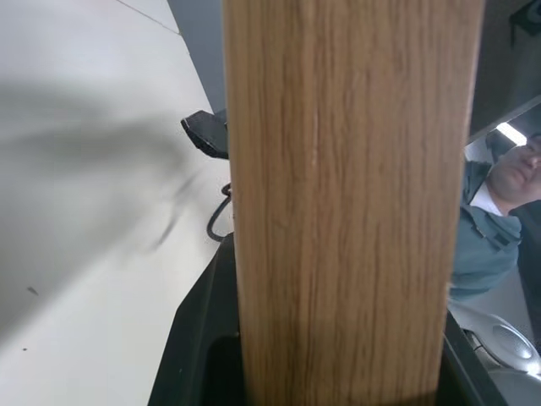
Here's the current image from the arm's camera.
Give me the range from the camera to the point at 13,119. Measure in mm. 206mm
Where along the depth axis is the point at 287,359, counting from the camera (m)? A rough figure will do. 0.05m
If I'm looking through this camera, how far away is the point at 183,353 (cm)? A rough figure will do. 6cm
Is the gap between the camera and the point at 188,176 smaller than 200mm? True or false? False
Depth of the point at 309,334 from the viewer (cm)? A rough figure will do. 5cm
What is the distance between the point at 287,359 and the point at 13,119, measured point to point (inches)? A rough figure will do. 9in
